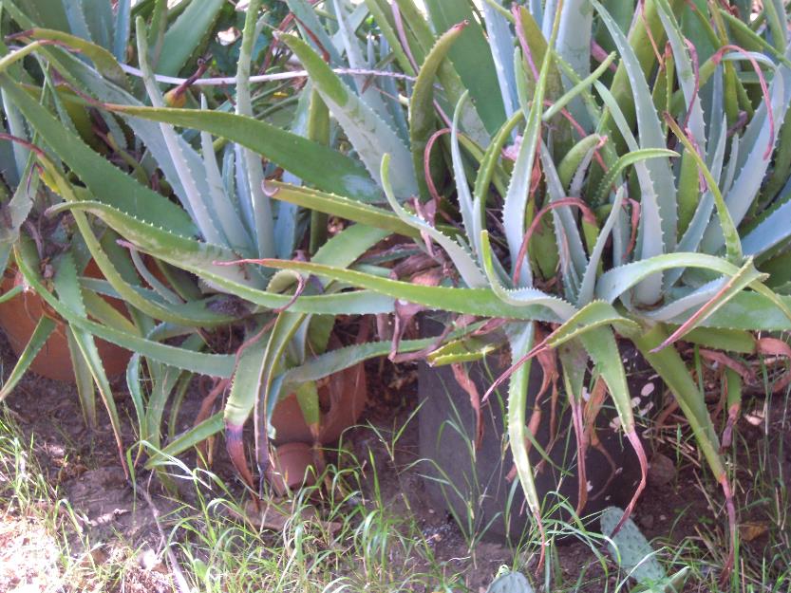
I'm checking: the dark grey planter at (494, 460) further than 0.84 m from the camera? (Y/N)
Y.
So is the aloe leaf at (226, 275) further from the camera than 1 m, would you say? (Y/N)
Y.
How far away from the viewer does the terracotta pot at (332, 407) sit?
Approx. 1.97 m.
Would you say point (499, 82) or point (8, 476) is farther from the camera?
Point (8, 476).
If I'm looking through this camera, how far away is point (558, 276)?
Approx. 1.68 m.
How much distance separates the camera from point (19, 331)?
Approx. 2.19 m.
